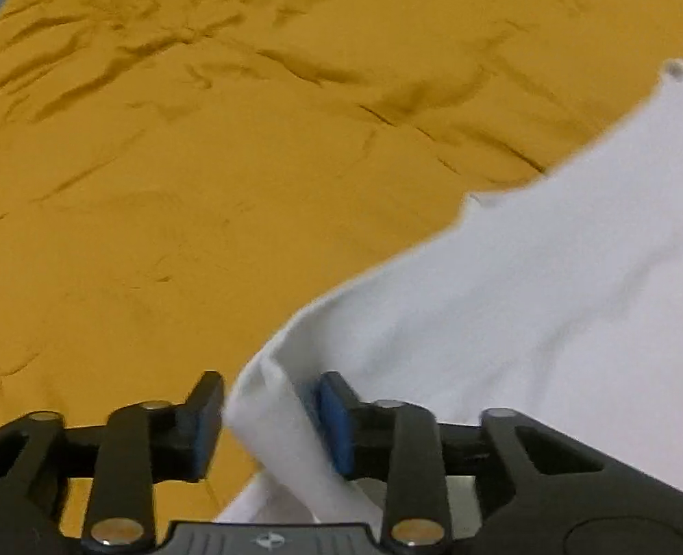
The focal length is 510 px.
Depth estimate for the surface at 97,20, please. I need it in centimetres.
81.5
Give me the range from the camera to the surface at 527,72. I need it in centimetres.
27.0
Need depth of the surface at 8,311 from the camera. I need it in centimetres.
28.6
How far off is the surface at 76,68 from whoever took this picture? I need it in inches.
25.5
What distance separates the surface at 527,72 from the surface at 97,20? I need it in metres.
0.878
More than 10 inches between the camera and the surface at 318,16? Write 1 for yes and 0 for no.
1
